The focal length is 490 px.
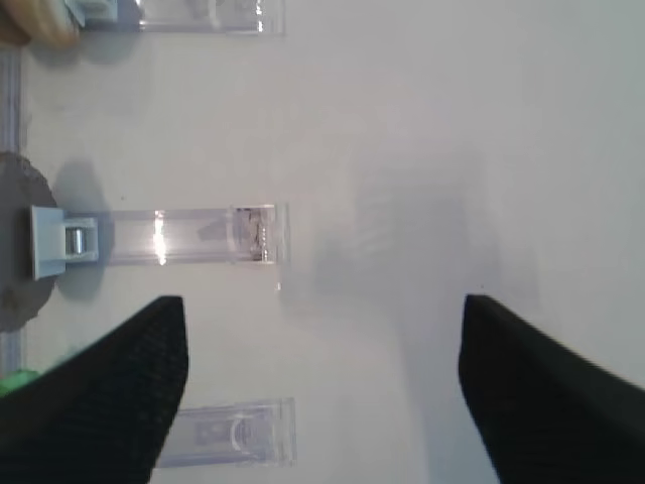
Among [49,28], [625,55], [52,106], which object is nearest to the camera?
[49,28]

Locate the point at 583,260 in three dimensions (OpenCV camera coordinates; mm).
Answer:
(173, 23, 333)

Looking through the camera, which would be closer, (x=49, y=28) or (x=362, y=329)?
(x=49, y=28)

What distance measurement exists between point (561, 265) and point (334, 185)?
0.162 metres

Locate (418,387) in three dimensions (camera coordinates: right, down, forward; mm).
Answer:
(61, 106, 325)

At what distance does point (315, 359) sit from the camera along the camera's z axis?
1.052 feet

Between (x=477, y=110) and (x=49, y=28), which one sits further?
(x=477, y=110)

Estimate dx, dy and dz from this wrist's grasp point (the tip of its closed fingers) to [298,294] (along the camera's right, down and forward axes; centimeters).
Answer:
(-1.7, 1.9, 19.8)

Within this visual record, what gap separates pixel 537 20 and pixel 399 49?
0.317 feet

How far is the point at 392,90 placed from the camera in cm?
32.7

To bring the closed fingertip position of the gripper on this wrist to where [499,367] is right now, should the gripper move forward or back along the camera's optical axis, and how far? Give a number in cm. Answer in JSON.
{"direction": "back", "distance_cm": 2.3}

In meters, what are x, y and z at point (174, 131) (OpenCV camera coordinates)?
(-0.097, -0.061, 0.317)

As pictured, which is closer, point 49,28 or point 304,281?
point 49,28

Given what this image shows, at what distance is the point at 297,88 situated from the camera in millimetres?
323

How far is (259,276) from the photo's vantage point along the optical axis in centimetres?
31.9

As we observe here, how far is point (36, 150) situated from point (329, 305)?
0.209m

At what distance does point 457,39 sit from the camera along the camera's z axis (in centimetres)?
33.1

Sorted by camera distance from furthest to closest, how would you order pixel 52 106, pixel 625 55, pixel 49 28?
pixel 625 55 → pixel 52 106 → pixel 49 28

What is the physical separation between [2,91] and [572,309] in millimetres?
395

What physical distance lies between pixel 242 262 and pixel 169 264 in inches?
1.80

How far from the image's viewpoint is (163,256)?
0.315 meters

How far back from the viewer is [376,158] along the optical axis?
325 mm

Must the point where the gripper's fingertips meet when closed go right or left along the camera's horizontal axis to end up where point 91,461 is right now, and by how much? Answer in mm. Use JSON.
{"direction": "left", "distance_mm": 35}

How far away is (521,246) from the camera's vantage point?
33.1 cm

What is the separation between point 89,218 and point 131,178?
0.036 m

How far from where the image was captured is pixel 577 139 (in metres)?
0.334

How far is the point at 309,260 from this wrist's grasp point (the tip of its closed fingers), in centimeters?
19.9
